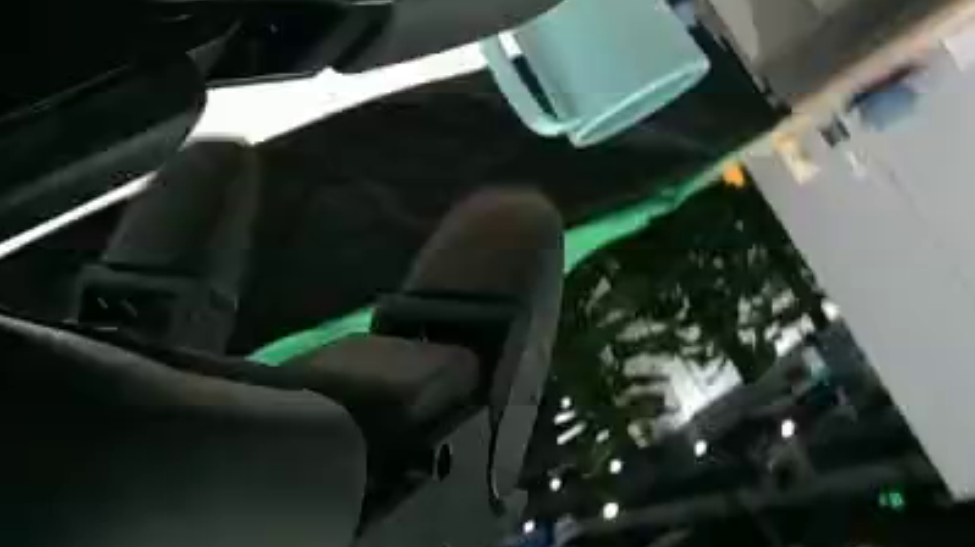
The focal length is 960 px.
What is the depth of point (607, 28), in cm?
46.5
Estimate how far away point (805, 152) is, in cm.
230.4
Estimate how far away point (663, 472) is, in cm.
505.2
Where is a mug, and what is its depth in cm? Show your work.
Location: (612, 54)
Edges: (516, 114), (668, 8)
Size in pixels = √((668 - 516)² + (114 - 8)²) = 185 px
True size ≈ 9.2 cm
Depth = focal length · true size / size in pixels = 960 · 9.2 / 185 = 47.7 cm
